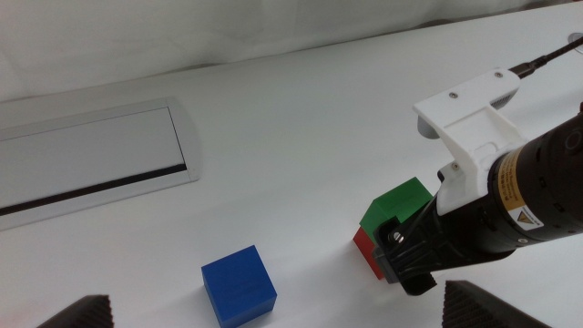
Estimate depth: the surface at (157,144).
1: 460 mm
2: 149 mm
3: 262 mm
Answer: 1: 460 mm
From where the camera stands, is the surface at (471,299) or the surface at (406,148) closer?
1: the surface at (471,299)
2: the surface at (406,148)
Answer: 1: the surface at (471,299)
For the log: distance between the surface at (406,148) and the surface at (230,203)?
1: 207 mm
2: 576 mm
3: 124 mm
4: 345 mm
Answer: 1: 207 mm
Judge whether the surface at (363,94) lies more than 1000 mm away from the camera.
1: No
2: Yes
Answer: 1: No
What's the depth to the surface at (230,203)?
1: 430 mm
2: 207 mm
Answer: 1: 430 mm
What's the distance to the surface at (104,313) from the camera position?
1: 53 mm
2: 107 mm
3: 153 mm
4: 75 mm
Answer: 2: 107 mm
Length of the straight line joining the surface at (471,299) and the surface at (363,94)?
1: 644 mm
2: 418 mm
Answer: 2: 418 mm
